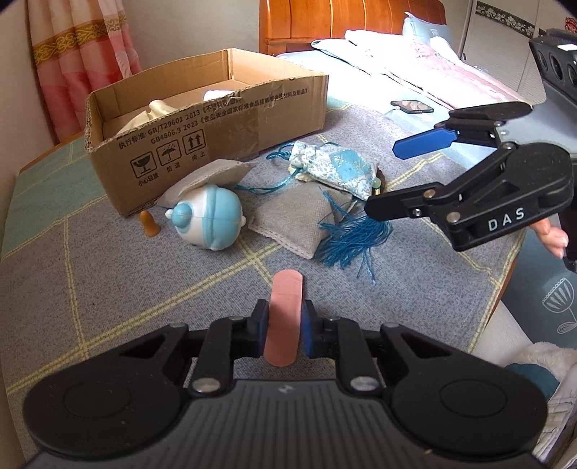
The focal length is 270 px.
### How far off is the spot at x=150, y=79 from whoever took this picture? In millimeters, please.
That's 328 millimeters.

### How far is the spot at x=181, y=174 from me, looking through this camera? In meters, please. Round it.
The camera is 0.23 meters from the spot at x=181, y=174.

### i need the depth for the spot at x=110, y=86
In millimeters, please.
The depth is 290 millimeters.

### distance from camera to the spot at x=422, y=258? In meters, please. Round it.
Depth: 0.20 meters.

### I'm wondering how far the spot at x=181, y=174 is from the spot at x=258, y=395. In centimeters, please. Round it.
I get 22 centimeters.

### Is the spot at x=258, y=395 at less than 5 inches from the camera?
Yes

